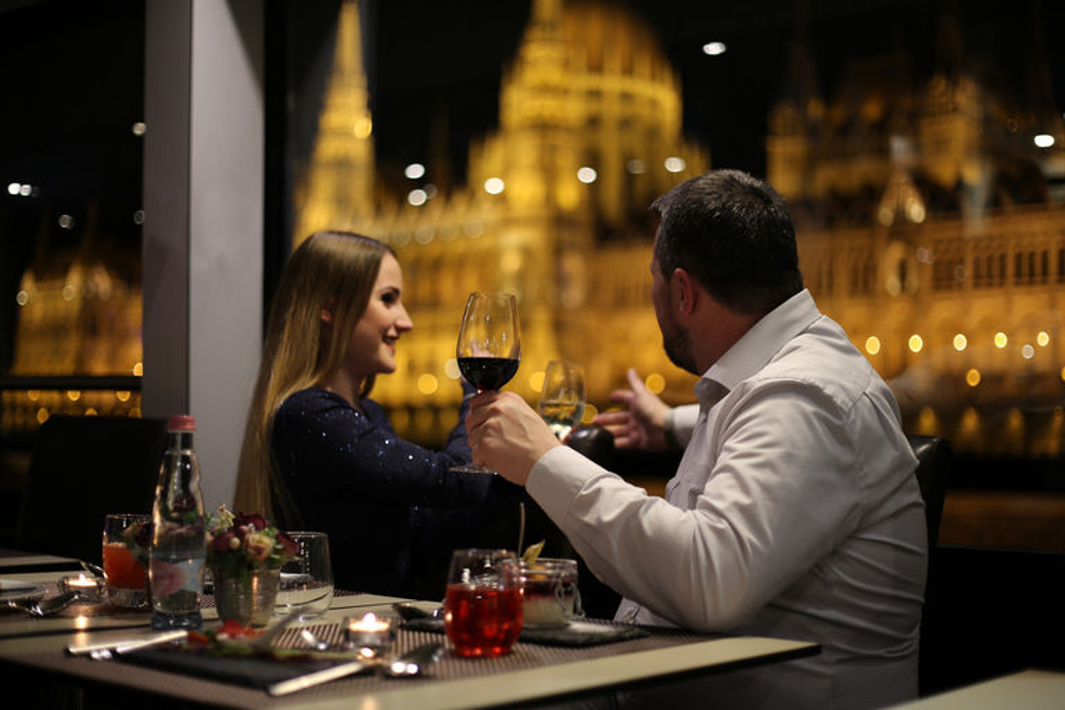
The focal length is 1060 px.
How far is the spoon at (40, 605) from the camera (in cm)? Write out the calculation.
Opposite edges: (7, 605), (80, 594)
Actual size across the view: about 10.3 cm
Size in the image = sqrt((80 - 7)^2 + (605 - 594)^2) = 74 px
Distance from the camera = focal length * actual size / size in the image = 1060 * 10.3 / 74 = 147.5 cm
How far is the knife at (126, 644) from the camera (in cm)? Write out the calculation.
Opposite edges: (67, 653), (187, 634)
Actual size across the view: about 13.8 cm
Size in the image = sqrt((187 - 67)^2 + (653 - 634)^2) = 121 px
Distance from the camera = focal length * actual size / size in the image = 1060 * 13.8 / 121 = 120.9 cm
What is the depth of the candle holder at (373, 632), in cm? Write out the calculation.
Opposite edges: (344, 634), (396, 634)
Actual size across the view: about 6.0 cm
Size in the image = 396 - 344 = 52 px
Distance from the camera = focal length * actual size / size in the image = 1060 * 6.0 / 52 = 122.3 cm
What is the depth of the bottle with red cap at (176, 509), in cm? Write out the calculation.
Opposite edges: (187, 415), (172, 629)
Actual size across the view: about 27.7 cm
Size in the image = sqrt((187 - 172)^2 + (629 - 415)^2) = 215 px
Distance from the camera = focal length * actual size / size in the image = 1060 * 27.7 / 215 = 136.6 cm
